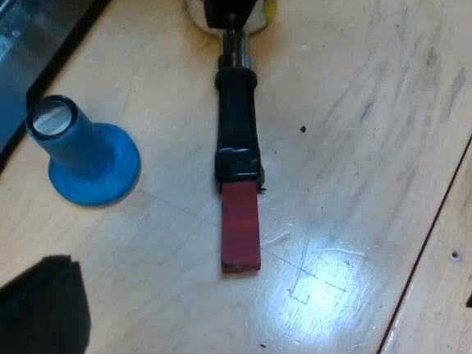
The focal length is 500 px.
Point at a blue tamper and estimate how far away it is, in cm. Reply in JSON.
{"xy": [82, 157], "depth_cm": 25.5}
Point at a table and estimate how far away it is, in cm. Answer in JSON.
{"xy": [394, 128], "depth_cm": 30.9}
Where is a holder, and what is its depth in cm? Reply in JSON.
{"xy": [236, 120], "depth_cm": 28.4}
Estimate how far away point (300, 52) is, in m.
0.33
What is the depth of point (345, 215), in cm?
29.2
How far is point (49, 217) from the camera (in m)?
0.29
